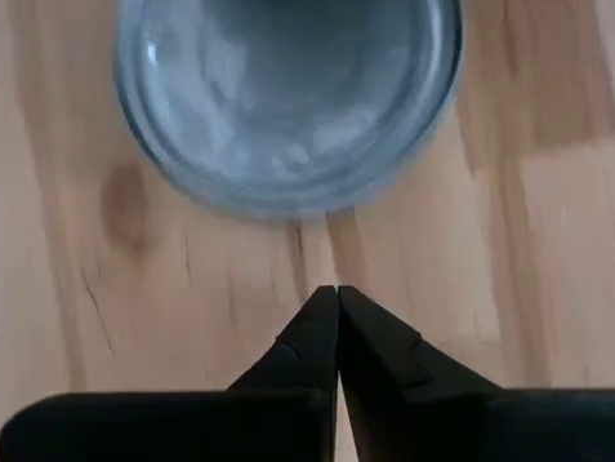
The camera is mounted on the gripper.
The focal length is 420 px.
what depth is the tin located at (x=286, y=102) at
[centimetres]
It's about 12.1 centimetres away.
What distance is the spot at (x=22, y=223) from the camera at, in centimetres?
That's 14.0 centimetres.
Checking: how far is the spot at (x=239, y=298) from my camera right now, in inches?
5.1 inches from the camera.
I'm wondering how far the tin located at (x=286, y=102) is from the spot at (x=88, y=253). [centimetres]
It comes to 8.2 centimetres.
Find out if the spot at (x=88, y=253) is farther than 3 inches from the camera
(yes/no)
yes
